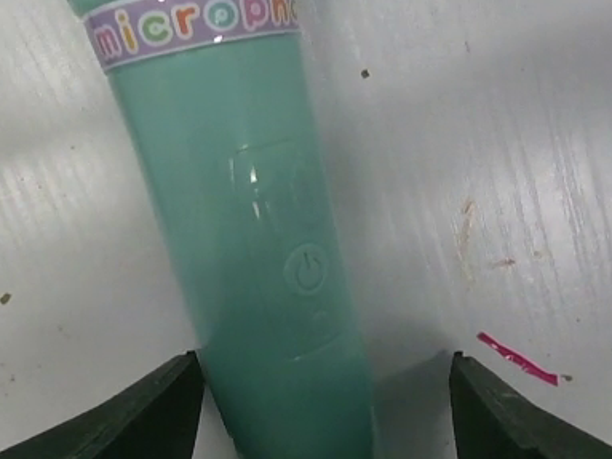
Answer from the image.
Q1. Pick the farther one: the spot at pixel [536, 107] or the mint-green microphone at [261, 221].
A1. the spot at pixel [536, 107]

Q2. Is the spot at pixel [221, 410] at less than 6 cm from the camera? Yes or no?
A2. no

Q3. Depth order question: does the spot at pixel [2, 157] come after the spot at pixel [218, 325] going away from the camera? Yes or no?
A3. yes

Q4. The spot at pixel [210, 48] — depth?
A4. approx. 10 cm

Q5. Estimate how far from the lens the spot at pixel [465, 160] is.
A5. approx. 14 cm

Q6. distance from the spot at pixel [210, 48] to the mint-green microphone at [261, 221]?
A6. approx. 3 cm

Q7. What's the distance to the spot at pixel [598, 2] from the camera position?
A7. approx. 13 cm

